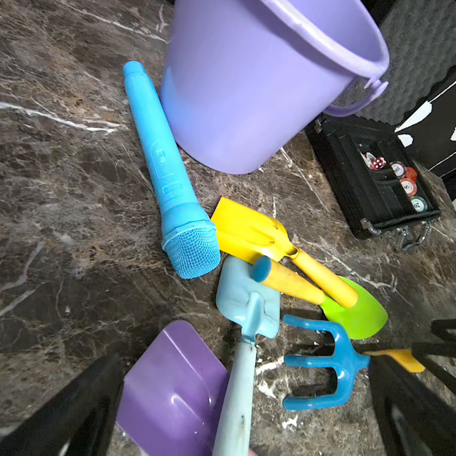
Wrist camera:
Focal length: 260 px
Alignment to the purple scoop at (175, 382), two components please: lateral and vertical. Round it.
Left 5 cm, down 10 cm
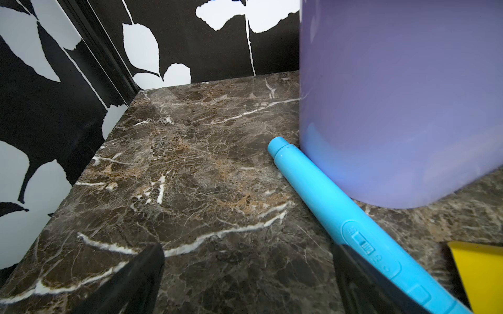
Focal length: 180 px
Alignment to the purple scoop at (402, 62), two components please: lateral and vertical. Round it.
Right 7 cm, up 9 cm
